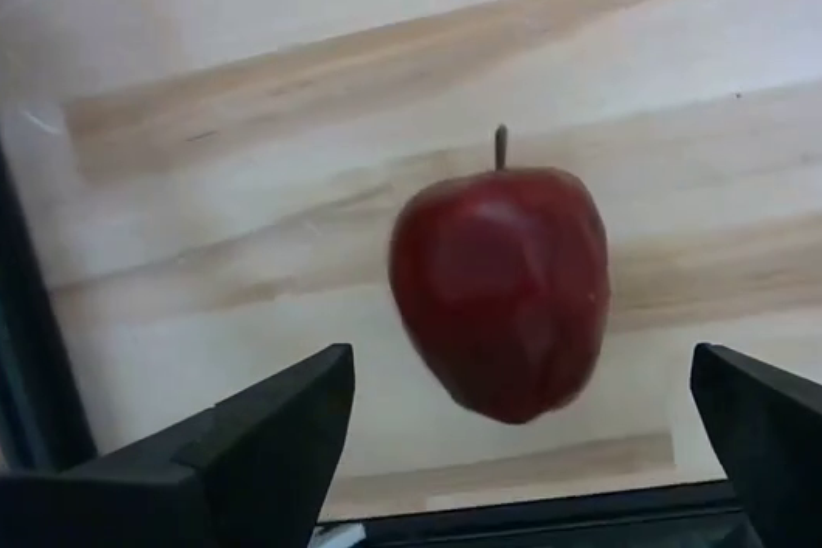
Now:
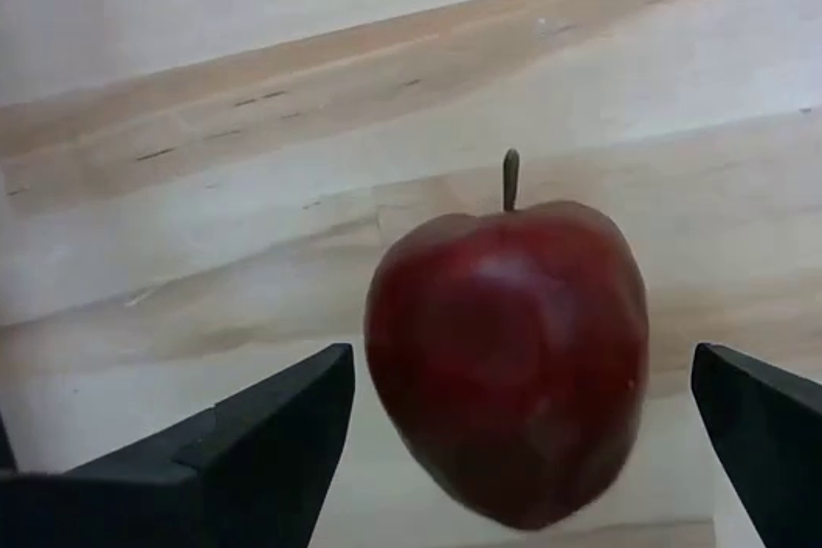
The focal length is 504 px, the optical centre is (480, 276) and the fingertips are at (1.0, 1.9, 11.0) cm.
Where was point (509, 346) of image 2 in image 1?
[501, 270]
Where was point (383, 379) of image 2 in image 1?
[405, 306]
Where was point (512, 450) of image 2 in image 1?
[504, 354]
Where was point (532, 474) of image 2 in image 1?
[519, 376]
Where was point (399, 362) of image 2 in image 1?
[416, 292]
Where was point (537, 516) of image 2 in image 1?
[521, 411]
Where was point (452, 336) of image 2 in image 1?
[457, 262]
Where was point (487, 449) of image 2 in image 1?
[486, 353]
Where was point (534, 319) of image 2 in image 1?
[519, 248]
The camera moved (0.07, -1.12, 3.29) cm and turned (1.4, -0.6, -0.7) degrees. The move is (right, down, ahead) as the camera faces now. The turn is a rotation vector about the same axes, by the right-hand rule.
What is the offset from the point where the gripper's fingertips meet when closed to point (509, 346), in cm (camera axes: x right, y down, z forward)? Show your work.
Match in image 1: (501, 270)
Lens distortion: small
Corrected for the turn = (501, 270) rotated by (-1.4, 0.6, 0.7) degrees = (506, 283)
Disparity in y = 283 - 346 = -63 px
Pixels from centre = 283 - 276 = 7 px
Depth = (focal length * move down - pixels from centre * move ahead) / disparity = (504 * (-1.12) - 7 * 3.29) / (-63) = (-564.48 - 23.03) / (-63) = -587.51 / (-63) = 9.3 cm
Right of the camera = (x - centre x) * depth / focal length = (509 - 480) * 9.3 / 504 = 0.5 cm
Down from the camera = (y - centre y) * depth / focal length = (346 - 276) * 9.3 / 504 = 1.3 cm
Offset = (right, down, depth) - fingertips = (0.5, 1.3, 9.3) - (1.0, 1.9, 11.0) = (-0.5, -0.6, -1.7) cm
Between the fingers? maybe
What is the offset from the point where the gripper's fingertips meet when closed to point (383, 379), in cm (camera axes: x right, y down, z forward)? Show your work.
Match in image 1: (405, 306)
Lens distortion: small
Corrected for the turn = (405, 306) rotated by (-1.4, 0.6, 0.7) degrees = (410, 317)
Disparity in y = 317 - 379 = -62 px
Pixels from centre = 317 - 276 = 41 px
Depth = (focal length * move down - pixels from centre * move ahead) / disparity = (504 * (-1.12) - 41 * 3.29) / (-62) = (-564.48 - 134.89) / (-62) = -699.37 / (-62) = 11.3 cm
Right of the camera = (x - centre x) * depth / focal length = (383 - 480) * 11.3 / 504 = -2.2 cm
Down from the camera = (y - centre y) * depth / focal length = (379 - 276) * 11.3 / 504 = 2.3 cm
Offset = (right, down, depth) - fingertips = (-2.2, 2.3, 11.3) - (1.0, 1.9, 11.0) = (-3.2, 0.4, 0.3) cm
Between the fingers? maybe
